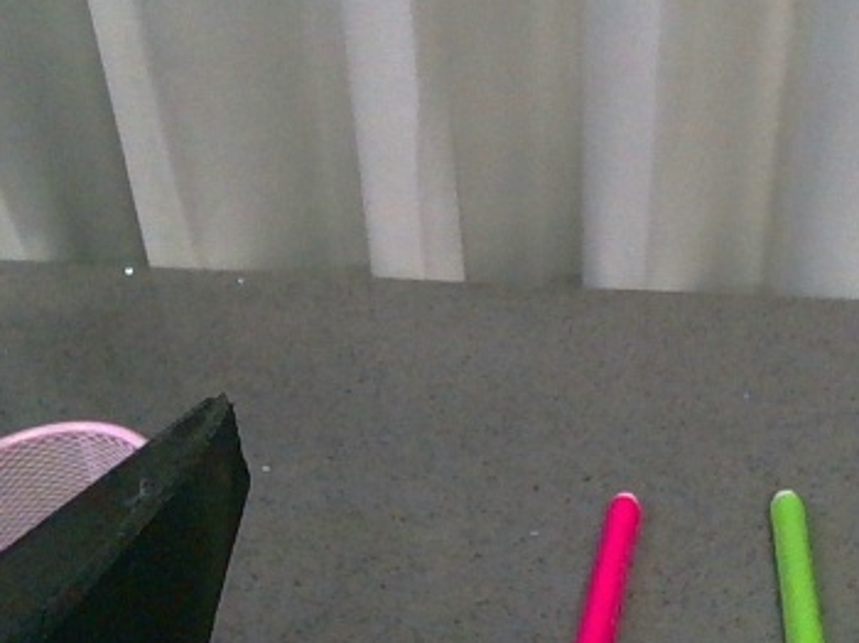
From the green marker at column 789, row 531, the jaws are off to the left as seen in the photo.
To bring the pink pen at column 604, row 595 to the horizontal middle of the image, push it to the left.
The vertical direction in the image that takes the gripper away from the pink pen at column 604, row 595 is up.
